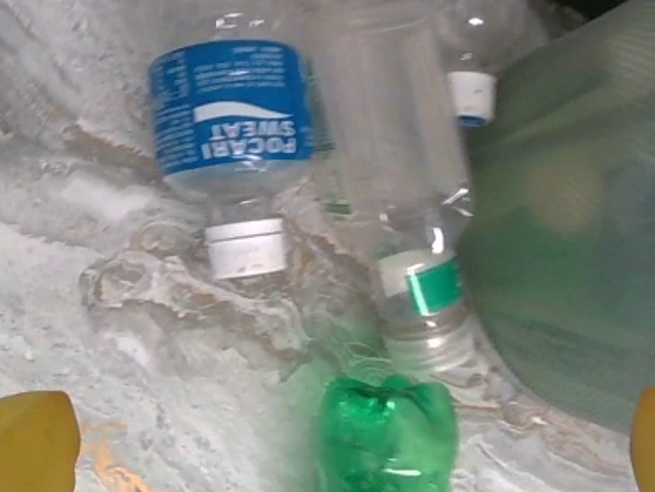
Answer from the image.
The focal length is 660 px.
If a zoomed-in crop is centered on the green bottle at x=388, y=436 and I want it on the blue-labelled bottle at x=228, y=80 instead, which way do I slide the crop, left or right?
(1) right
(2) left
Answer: (2)
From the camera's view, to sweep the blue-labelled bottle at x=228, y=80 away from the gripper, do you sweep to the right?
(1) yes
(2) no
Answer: (2)
